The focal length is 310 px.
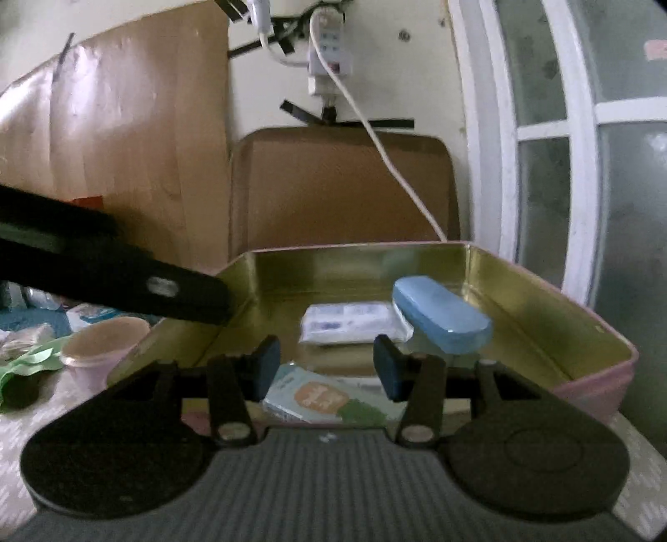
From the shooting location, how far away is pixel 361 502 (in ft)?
0.122

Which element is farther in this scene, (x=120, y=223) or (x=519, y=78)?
(x=120, y=223)

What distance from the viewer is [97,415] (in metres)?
0.049

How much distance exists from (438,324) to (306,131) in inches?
13.37

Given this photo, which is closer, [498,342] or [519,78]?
[498,342]

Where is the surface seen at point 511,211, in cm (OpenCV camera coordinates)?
(30.2, -8.7, 43.4)

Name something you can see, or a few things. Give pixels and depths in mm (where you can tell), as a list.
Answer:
- small pale blue pack (321, 396): 183 mm
- white tissue pack (350, 323): 295 mm
- paper cup (104, 350): 184 mm
- blue oblong case (442, 319): 251 mm
- white cable (384, 154)

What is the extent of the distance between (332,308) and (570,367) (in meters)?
0.239

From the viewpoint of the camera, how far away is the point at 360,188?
1.469 feet

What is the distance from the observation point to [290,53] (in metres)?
0.417

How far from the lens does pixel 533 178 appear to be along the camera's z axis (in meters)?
0.372

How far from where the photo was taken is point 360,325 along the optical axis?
28.9 cm

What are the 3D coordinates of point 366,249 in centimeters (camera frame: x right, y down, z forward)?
(5.3, -1.9, 40.3)

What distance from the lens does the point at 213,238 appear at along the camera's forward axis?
1.604ft

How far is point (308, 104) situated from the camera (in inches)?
17.49

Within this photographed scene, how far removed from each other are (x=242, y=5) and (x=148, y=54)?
0.189m

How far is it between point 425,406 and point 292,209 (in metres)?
0.419
